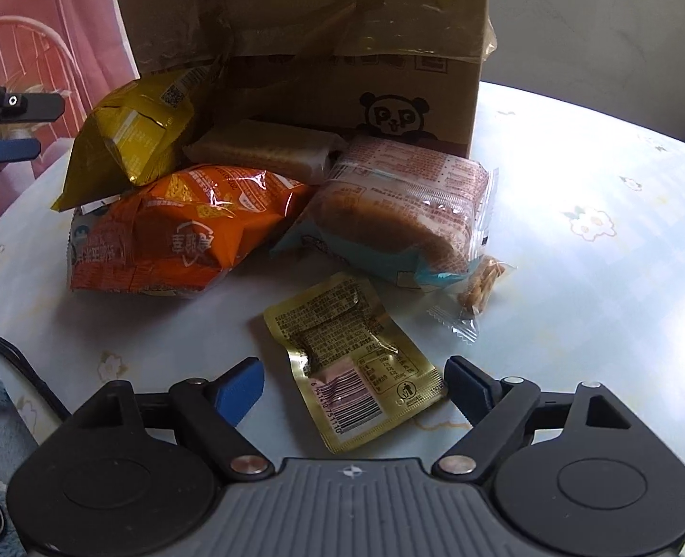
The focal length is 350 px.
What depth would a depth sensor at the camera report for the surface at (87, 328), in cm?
approx. 19.1 centimetres
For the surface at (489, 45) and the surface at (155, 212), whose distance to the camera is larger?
the surface at (489, 45)
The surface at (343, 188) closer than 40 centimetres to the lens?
yes
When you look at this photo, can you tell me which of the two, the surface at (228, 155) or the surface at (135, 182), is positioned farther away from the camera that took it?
the surface at (228, 155)
